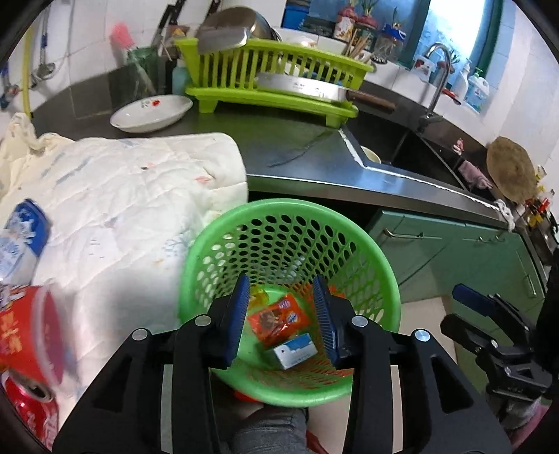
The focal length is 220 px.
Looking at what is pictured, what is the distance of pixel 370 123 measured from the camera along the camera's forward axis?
693mm

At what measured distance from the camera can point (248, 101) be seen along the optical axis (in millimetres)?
397

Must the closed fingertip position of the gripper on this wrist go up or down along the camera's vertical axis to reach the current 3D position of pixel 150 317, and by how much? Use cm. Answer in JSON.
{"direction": "down", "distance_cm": 4.3}

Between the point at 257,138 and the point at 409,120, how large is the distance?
0.711 m

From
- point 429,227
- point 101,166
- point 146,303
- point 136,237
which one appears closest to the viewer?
point 146,303

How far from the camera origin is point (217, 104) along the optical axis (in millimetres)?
441

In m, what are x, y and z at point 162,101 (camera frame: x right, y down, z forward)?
(-0.284, -0.297, 0.396)

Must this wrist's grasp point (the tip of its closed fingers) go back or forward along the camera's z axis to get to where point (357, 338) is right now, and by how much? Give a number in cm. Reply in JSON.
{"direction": "back", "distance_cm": 6.1}

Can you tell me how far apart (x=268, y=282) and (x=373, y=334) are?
39.6 cm

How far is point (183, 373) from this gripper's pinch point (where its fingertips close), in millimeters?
88

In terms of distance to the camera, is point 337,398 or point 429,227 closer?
point 337,398

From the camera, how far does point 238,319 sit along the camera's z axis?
0.286 feet

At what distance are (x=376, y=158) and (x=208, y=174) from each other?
61.1 cm

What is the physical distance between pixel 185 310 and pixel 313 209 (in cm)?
21.8

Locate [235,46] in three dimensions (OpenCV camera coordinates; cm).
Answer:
(-7.9, -31.0, 27.2)

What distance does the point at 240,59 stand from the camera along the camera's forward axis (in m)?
0.322

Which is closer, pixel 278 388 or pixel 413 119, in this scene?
pixel 278 388

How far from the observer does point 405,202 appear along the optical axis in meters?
0.355

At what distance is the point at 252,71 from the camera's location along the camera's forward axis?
13.43 inches

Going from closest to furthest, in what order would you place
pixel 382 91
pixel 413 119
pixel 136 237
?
pixel 136 237 < pixel 382 91 < pixel 413 119

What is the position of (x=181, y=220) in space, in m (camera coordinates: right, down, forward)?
(-0.107, -0.006, 0.214)

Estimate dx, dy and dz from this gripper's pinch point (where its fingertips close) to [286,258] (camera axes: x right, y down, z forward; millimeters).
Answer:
(11, 26, 264)

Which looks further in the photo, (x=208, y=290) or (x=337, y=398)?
(x=208, y=290)

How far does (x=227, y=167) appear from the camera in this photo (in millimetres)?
270

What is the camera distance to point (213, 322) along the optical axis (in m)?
0.077

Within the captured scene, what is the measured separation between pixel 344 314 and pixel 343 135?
17.84 inches

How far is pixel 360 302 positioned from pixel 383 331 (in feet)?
0.856
